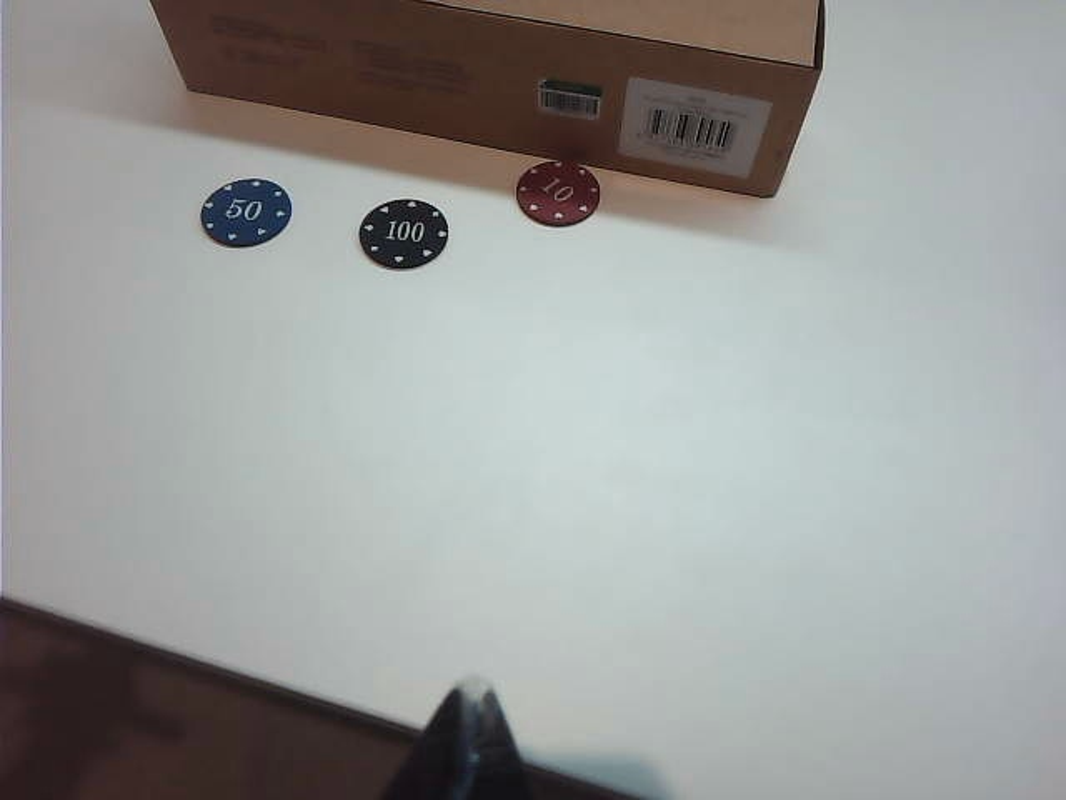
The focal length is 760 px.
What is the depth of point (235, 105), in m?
0.371
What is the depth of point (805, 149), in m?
0.364
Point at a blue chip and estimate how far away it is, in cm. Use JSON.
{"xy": [247, 210], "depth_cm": 33.6}
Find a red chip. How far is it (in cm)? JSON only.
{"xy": [557, 192], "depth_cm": 34.5}
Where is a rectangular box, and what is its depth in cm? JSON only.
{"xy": [483, 75], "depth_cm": 32.9}
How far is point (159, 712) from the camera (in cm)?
23.2
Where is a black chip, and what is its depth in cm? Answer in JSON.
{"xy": [405, 234], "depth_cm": 33.1}
